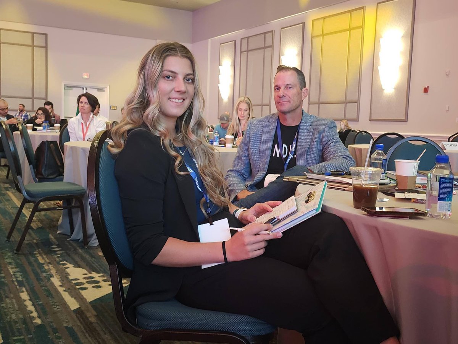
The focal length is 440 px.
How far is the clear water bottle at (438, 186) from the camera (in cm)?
131.2
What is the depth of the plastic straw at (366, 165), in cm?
174.5
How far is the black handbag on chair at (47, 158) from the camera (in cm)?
435.9
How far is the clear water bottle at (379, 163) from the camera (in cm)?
229.9
